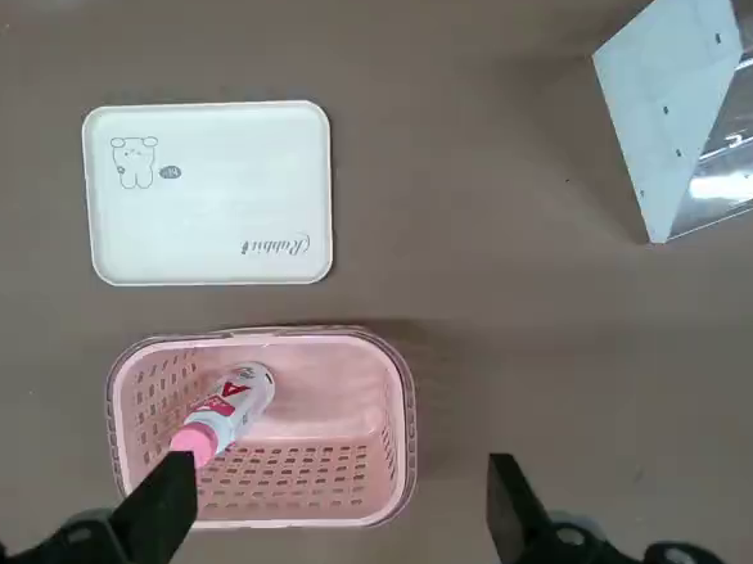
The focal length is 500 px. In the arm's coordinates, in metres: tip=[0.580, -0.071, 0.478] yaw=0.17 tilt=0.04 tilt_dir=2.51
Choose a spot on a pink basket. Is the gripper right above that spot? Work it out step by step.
Pink basket: pixel (306, 519)
Going straight down, the gripper lands at: (380, 300)
Gap right in the image ≈ -0.072 m
Gap up in the image ≈ -0.204 m
Image right, in the arm's axes = (cos(yaw), sin(yaw)) = (cos(0.17), sin(0.17)) = (0.986, 0.169)
Image up, in the arm's axes = (-sin(yaw), cos(yaw)) = (-0.169, 0.986)
Move = gap right * image right + gap up * image up = -0.072 * (0.986, 0.169) + (-0.204) * (-0.169, 0.986) = (-0.037, -0.213) m
Target = tip + move = (0.580, -0.071) + (-0.037, -0.213) = (0.543, -0.284) m
Distance to move = sqrt((-0.037)^2 + (-0.213)^2) = 0.216 m
Lined up (within 0.02 m)? 0.216 >= 0.02, so no
